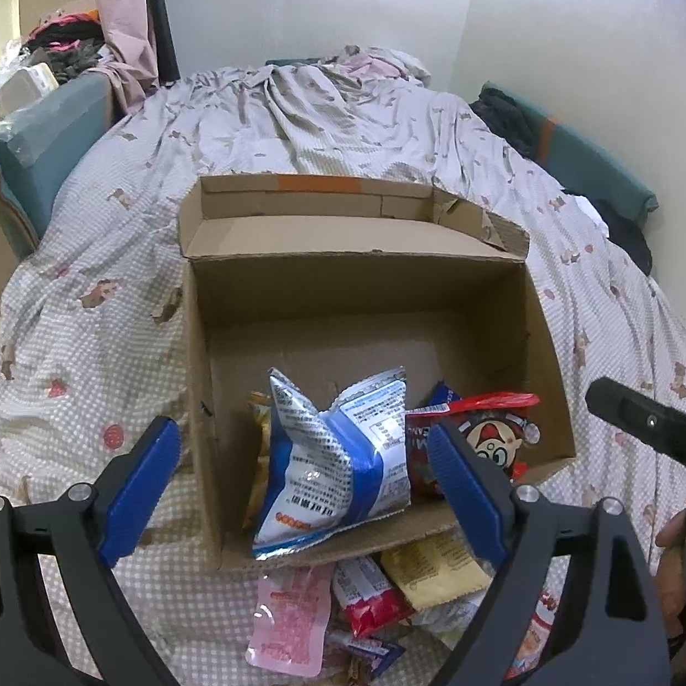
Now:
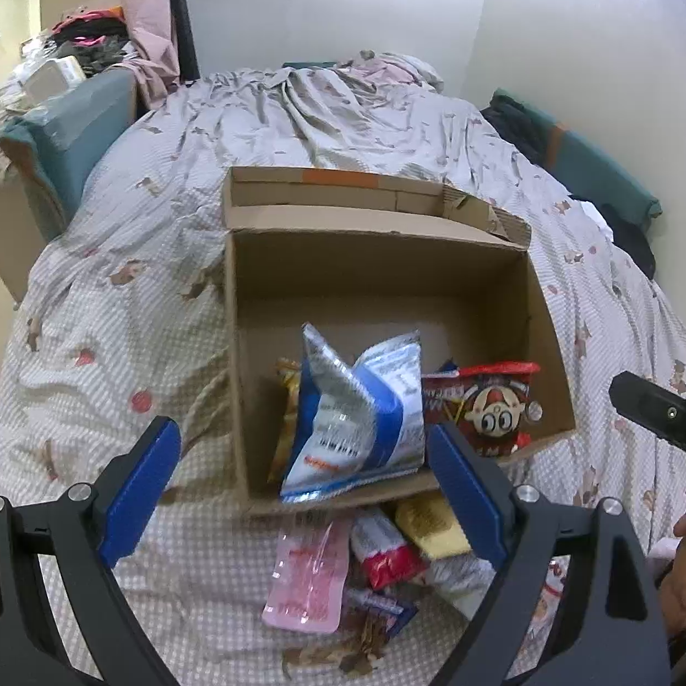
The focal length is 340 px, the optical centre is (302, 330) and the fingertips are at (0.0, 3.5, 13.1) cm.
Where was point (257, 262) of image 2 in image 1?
[222, 290]
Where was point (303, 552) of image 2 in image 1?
[284, 594]
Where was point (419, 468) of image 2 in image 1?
[406, 508]
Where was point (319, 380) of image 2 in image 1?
[289, 431]
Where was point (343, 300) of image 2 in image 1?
[322, 321]
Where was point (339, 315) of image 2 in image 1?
[319, 338]
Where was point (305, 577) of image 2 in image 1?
[286, 620]
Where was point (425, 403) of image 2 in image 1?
[411, 443]
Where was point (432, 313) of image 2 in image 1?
[421, 330]
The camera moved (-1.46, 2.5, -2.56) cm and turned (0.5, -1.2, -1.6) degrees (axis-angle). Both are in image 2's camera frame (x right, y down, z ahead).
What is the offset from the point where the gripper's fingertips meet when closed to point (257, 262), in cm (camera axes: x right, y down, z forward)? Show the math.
Match in image 1: (222, 290)
Lens distortion: small
Corrected for the turn = (222, 290) rotated by (-0.5, 1.2, 1.6) degrees = (231, 291)
Disparity in y = 291 − 262 = 29 px
Pixels from centre = 291 − 330 = -39 px
Depth = (focal length × move down − pixels from centre × move ahead) / disparity = (340 × 2.5 − (-39) × (-2.56)) / 29 = (850 − 99.84) / 29 = 750.16 / 29 = 25.9 cm
Right of the camera = (x − centre x) × depth / focal length = (257 − 302) × 25.9 / 340 = -3.4 cm
Down from the camera = (y − centre y) × depth / focal length = (262 − 330) × 25.9 / 340 = -5.2 cm
Offset = (right, down, depth) − fingertips = (-3.4, -5.2, 25.9) − (0.0, 3.5, 13.1) = (-3.4, -8.7, 12.8) cm
If I closed now, would that point be between the fingertips? no
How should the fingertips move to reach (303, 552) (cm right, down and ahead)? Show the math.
Match in image 1: (284, 594)
Lens distortion: too large to triangulate
Depth by eye ≈ 20.5 cm
Right of the camera ≈ 0.0 cm
Down from the camera ≈ 15.8 cm
Offset = (right, down, depth) − fingertips = (0.0, 15.8, 20.5) − (0.0, 3.5, 13.1) = (0.0, 12.3, 7.4) cm
If I closed now, would that point be between the fingertips? no
